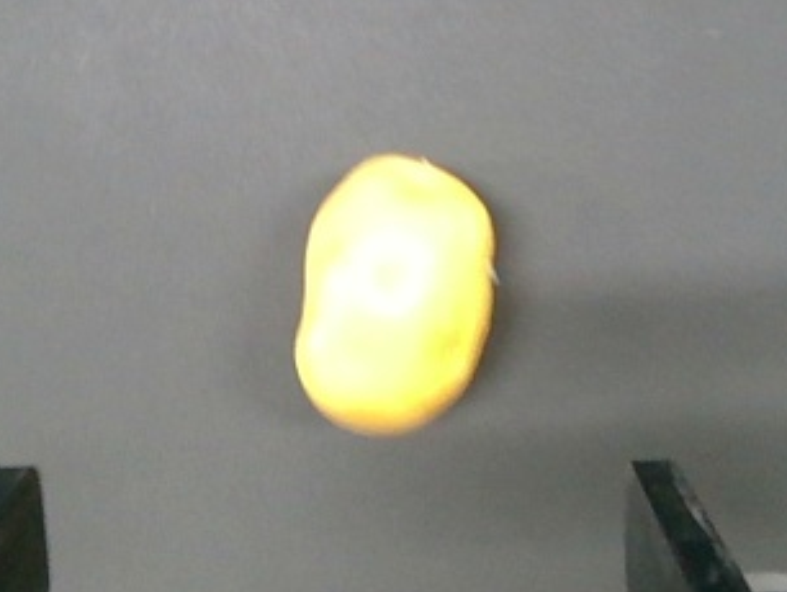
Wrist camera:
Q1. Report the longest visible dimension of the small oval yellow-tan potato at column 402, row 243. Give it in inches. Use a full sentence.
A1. Physically, the small oval yellow-tan potato at column 402, row 243 is about 3.7 inches in length.

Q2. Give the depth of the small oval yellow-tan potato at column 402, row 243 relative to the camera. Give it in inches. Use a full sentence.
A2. In this image, the depth of the small oval yellow-tan potato at column 402, row 243 is roughly 13.0 inches.

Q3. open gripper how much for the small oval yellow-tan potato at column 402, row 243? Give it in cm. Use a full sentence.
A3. The small oval yellow-tan potato at column 402, row 243 is approximately 6.3 centimeters in width.

